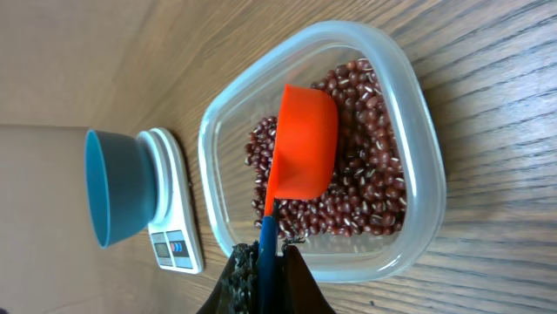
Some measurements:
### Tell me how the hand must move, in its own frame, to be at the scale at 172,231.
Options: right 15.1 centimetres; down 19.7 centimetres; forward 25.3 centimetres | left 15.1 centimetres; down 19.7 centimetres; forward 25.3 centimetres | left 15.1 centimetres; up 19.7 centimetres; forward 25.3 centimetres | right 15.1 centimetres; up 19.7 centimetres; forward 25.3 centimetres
left 15.1 centimetres; down 19.7 centimetres; forward 25.3 centimetres

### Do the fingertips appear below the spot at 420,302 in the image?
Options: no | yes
no

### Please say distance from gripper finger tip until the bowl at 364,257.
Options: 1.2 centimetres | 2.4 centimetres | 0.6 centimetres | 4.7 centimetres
4.7 centimetres

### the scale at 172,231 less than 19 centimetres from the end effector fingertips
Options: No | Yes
No

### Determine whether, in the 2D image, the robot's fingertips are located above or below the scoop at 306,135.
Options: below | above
below

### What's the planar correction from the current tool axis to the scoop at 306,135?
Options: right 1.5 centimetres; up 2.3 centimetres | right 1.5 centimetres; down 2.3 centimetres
right 1.5 centimetres; up 2.3 centimetres

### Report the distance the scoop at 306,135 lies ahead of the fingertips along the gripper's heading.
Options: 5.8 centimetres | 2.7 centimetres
5.8 centimetres

